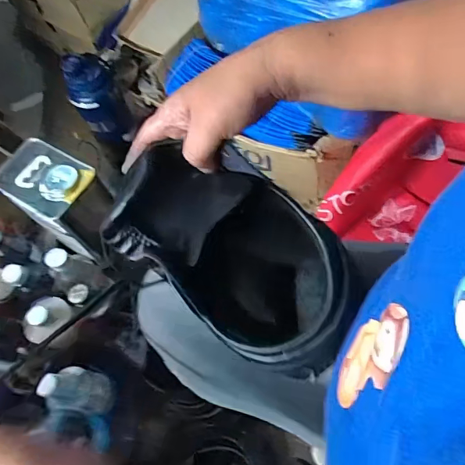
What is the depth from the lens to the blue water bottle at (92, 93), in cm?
84.6
